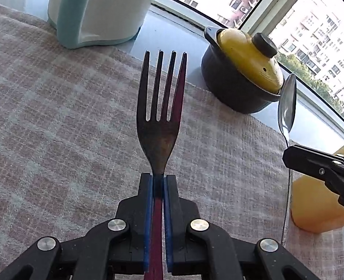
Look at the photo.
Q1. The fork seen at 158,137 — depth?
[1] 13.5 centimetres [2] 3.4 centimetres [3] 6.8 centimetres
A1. 1

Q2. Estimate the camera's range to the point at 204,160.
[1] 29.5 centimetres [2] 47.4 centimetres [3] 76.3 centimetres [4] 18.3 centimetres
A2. 1

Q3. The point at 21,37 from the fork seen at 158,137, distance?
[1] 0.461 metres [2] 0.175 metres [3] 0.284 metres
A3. 3

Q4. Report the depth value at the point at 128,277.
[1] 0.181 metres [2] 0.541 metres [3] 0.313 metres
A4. 1

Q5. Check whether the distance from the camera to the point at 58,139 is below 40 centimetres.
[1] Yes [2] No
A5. 1

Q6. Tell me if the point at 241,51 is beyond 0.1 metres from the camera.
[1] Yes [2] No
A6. 1

